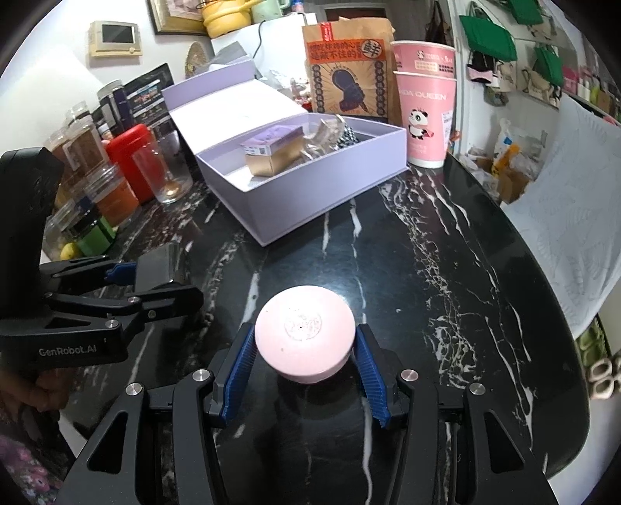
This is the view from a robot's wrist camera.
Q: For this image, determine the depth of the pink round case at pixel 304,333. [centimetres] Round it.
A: About 11 centimetres
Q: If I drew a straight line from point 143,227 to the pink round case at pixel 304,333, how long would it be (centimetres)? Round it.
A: About 35 centimetres
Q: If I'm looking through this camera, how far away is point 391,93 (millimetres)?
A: About 287 millimetres
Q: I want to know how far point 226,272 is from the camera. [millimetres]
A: About 209 millimetres
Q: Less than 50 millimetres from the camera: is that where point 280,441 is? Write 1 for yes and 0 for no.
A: 0
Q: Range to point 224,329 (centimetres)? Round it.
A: About 17 centimetres
